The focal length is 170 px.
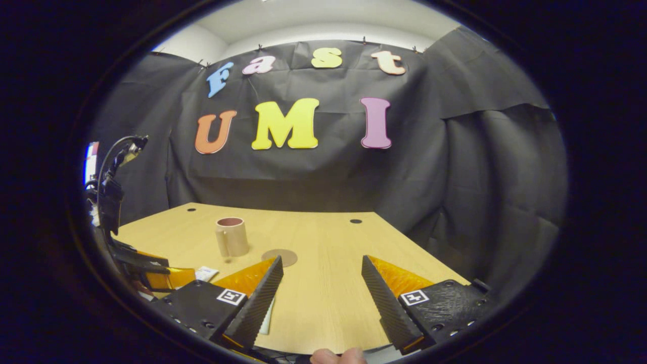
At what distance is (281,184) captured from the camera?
0.791 meters

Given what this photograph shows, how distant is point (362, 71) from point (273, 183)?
2.943 feet

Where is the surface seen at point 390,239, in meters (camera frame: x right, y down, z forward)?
(0.215, 0.195, 0.473)

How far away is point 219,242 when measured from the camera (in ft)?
0.933

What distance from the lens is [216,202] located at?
2.695 feet

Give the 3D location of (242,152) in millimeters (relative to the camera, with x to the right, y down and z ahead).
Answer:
(-444, -206, 785)

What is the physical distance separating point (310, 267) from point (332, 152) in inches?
22.63

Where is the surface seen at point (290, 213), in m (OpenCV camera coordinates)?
(-0.165, 0.150, 0.769)

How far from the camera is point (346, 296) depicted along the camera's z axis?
230 mm

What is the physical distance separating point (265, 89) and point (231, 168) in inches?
22.22

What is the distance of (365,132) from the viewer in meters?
0.719

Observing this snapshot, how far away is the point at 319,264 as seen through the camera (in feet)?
1.140

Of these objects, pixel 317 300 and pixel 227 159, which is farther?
pixel 227 159

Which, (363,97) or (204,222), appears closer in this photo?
(204,222)

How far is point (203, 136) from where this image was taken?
0.796 m

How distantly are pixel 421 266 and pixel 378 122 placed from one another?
0.699 meters

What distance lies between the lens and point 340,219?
0.701 m

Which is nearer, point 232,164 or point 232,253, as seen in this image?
point 232,253

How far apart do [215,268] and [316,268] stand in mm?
241

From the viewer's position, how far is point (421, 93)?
2.219 feet

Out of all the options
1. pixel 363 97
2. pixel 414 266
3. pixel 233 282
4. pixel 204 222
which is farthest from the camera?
pixel 363 97

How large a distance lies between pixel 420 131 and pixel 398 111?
167 millimetres

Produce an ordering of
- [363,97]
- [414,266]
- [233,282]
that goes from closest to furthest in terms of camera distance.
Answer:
1. [233,282]
2. [414,266]
3. [363,97]
